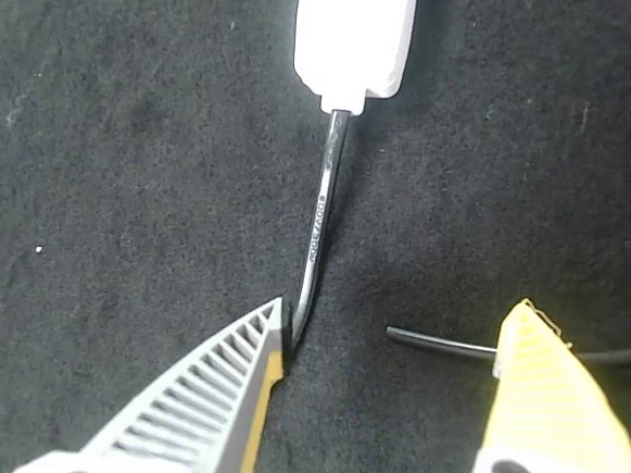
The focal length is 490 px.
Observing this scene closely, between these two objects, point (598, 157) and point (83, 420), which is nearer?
point (598, 157)

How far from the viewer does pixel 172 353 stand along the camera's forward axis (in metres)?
0.161

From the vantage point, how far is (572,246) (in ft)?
0.433

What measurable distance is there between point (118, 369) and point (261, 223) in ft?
0.229

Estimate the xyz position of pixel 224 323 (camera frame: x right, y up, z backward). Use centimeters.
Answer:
(-2.9, -2.8, -15.7)

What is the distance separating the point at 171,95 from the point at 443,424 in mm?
134

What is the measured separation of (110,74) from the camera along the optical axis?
0.174m

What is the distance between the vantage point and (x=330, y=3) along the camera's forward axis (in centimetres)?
13.6

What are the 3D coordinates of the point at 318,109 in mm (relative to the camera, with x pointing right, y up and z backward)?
(1, 39, -153)

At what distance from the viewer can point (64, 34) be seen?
0.180m

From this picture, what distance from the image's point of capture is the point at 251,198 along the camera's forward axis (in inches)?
6.19

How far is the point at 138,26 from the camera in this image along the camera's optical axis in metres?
0.172

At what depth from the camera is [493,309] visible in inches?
5.35

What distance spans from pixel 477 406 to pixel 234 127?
0.362ft

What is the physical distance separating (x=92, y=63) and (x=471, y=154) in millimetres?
134

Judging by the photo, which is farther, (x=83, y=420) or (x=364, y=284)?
(x=83, y=420)

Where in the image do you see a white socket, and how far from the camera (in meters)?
[356, 35], 0.134 meters
